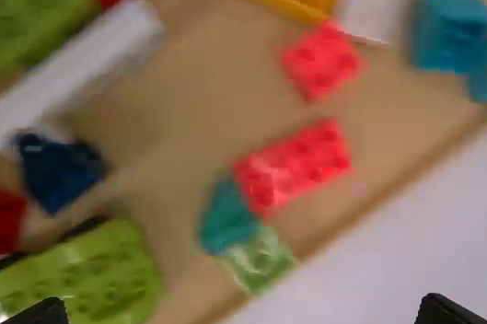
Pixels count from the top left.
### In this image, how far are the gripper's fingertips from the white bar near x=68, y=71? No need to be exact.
approx. 13 centimeters

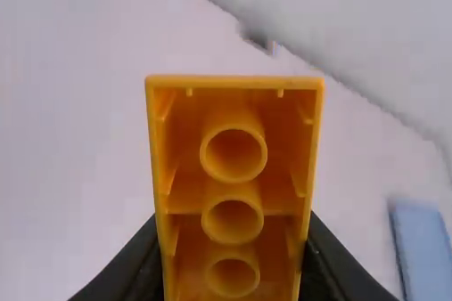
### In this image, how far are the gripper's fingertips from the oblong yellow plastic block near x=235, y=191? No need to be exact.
approx. 3 centimeters

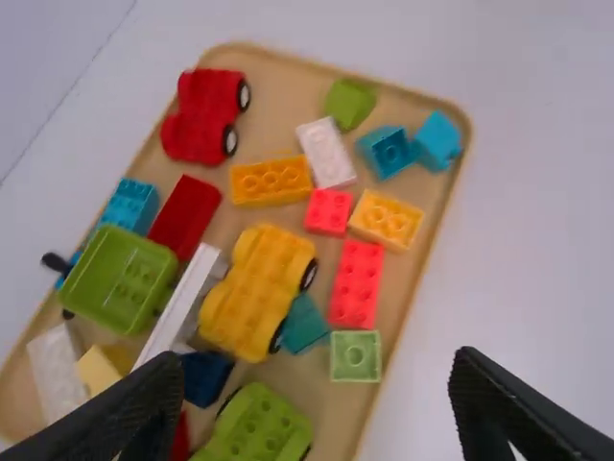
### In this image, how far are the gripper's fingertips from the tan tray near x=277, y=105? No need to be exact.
approx. 30 centimeters

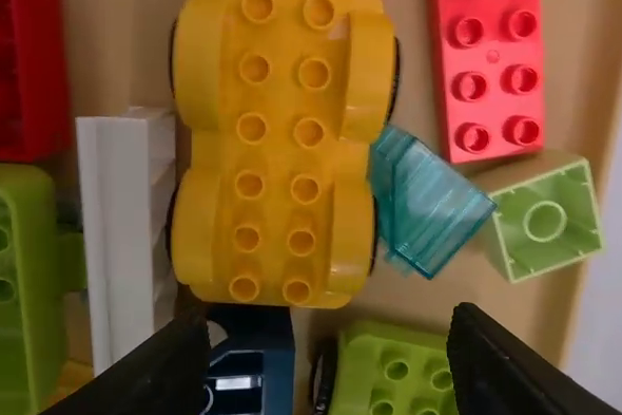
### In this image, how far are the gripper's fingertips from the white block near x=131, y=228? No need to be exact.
approx. 6 centimeters

